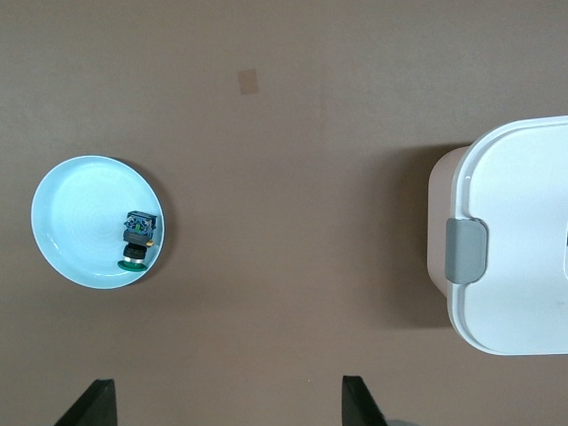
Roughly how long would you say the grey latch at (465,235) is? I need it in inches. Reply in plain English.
The overall length of the grey latch at (465,235) works out to 2.4 inches.
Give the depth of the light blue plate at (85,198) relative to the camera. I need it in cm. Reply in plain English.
Looking through the camera, the light blue plate at (85,198) is about 52.8 centimetres away.
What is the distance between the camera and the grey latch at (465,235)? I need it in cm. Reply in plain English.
The grey latch at (465,235) sits 36.0 centimetres from the camera.
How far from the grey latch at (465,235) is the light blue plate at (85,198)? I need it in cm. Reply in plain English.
The vector from the light blue plate at (85,198) to the grey latch at (465,235) has a length of 47.0 centimetres.
